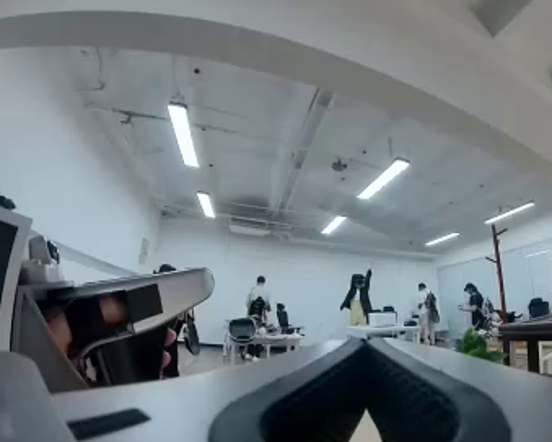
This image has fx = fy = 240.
> How far is the surface at 394,284 from me, looking through this camera (m)? A rough figure will do.
around 6.4 meters
> How far away does the surface at 207,134 sit from the point where this was shot (m)? A rough figure will do.
around 4.0 meters
> Compute the depth of the surface at 228,22 in camera coordinates. (in m) A rough figure will do.
around 0.9 meters
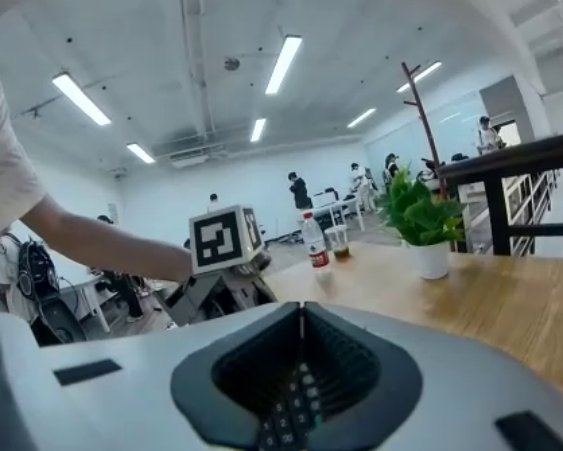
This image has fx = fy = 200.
> How far is the surface at 205,144 from me, looking through this camera (m)? A rough figure will do.
around 5.3 meters
> How far away does the surface at 182,230 sit from the point where this was shot (m)? A rough figure will do.
around 5.8 meters
> Compute the depth of the surface at 224,243 in camera coordinates. (in m) A rough figure will do.
around 0.2 meters
